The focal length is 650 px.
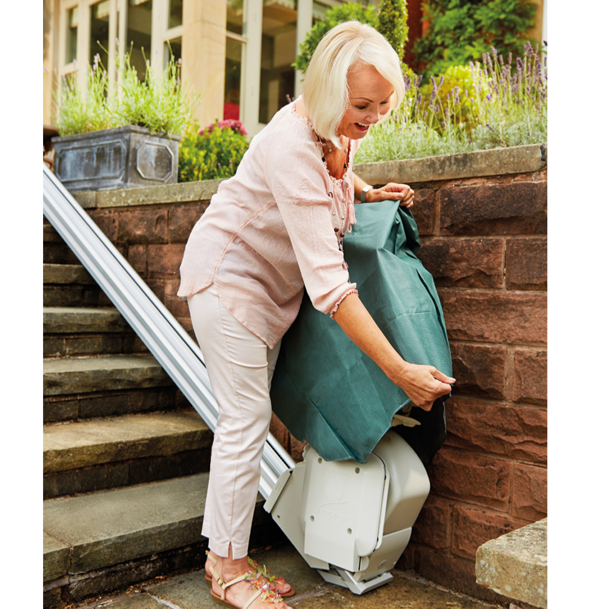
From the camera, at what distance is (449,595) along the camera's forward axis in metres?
2.20

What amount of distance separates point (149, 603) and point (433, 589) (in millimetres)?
953

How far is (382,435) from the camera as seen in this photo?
1.85 m

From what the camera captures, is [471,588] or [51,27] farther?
[51,27]

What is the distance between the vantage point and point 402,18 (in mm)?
5344

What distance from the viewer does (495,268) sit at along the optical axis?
2.16 meters

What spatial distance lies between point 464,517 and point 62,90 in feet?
21.8

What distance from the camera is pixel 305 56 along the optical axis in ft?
20.2

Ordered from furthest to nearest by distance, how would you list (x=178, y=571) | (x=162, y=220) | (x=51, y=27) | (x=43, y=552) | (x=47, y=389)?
(x=51, y=27), (x=162, y=220), (x=47, y=389), (x=178, y=571), (x=43, y=552)

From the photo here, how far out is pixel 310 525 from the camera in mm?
2072

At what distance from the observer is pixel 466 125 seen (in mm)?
3537

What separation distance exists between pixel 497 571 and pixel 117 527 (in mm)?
1353

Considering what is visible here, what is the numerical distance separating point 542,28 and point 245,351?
20.5ft

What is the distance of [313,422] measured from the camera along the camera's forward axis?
6.64 ft

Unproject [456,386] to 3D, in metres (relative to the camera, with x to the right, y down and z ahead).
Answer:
(0.56, 0.28, 2.27)

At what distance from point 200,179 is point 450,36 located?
167 inches

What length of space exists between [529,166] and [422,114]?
2392 millimetres

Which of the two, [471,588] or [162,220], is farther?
[162,220]

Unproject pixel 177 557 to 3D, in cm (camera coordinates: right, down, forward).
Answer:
(-41, 88, 226)

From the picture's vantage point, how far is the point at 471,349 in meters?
2.23

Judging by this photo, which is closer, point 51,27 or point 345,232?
point 345,232

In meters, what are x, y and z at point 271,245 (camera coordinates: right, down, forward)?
(-0.07, -0.17, 1.90)

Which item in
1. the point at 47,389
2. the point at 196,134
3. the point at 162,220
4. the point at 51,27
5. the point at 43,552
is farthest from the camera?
the point at 51,27
